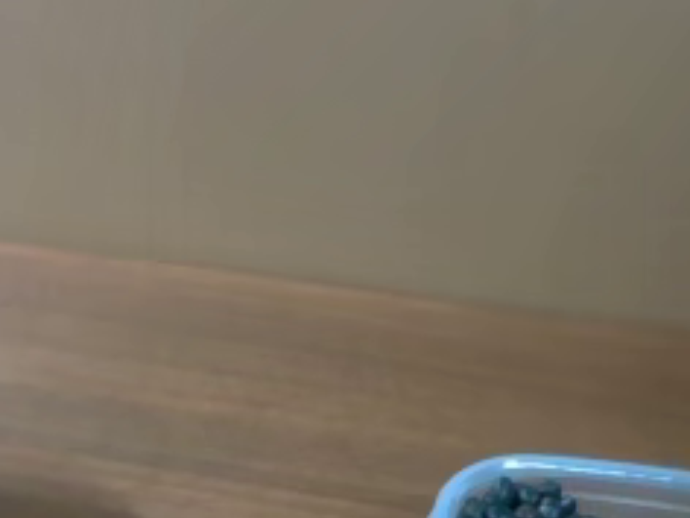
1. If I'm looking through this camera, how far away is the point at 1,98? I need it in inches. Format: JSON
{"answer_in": 25.1}
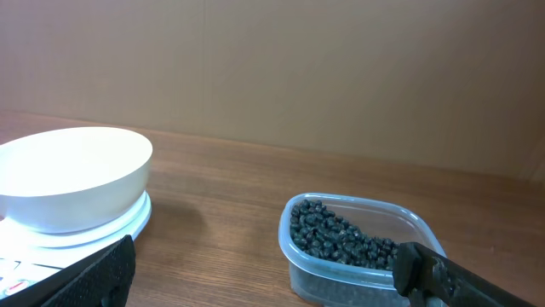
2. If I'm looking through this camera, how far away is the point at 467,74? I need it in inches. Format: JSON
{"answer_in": 21.2}
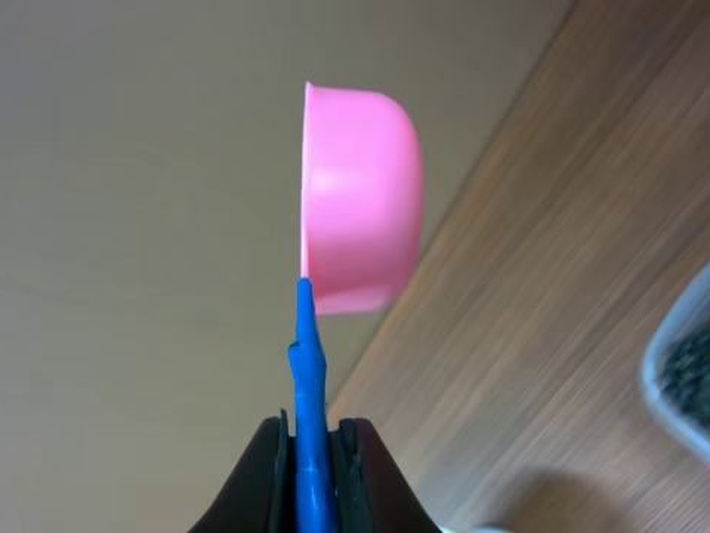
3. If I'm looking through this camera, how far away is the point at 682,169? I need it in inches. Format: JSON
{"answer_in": 16.6}
